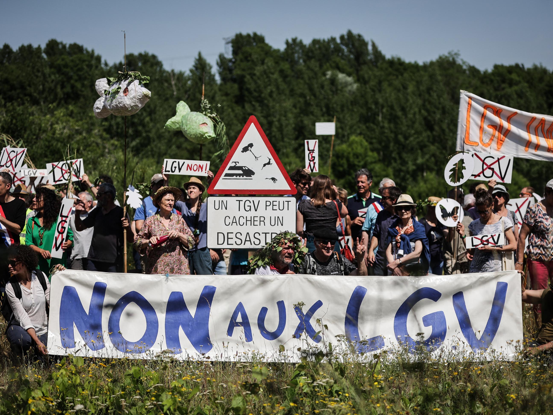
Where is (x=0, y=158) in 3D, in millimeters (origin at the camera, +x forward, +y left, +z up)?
(19651, 4757, 836)

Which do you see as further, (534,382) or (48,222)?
(48,222)

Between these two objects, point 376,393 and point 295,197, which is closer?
point 376,393

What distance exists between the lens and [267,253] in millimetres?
11799

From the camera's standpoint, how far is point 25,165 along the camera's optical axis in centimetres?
2093

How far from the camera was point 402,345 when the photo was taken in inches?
446

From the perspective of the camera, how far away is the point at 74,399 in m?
8.82

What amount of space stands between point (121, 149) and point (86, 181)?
174 feet

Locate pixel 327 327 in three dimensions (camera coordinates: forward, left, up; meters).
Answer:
(10.47, -0.47, -1.11)

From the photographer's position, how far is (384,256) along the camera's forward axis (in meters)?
14.5

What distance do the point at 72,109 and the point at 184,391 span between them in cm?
6802

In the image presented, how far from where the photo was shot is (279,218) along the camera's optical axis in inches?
439

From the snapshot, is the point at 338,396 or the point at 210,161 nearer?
the point at 338,396

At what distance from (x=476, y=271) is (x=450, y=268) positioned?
2.80 meters

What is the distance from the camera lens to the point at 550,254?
560 inches

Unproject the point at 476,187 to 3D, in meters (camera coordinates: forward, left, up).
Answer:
(18.84, -3.32, 0.33)

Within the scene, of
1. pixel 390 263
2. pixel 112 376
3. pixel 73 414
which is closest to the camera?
pixel 73 414

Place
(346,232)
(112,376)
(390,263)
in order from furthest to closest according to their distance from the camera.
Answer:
(346,232)
(390,263)
(112,376)

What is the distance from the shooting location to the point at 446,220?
1522 centimetres

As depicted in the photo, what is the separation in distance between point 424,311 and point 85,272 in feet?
11.5

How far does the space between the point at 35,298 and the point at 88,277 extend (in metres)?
0.58

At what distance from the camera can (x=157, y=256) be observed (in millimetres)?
13040

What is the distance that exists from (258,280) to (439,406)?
2.96 meters
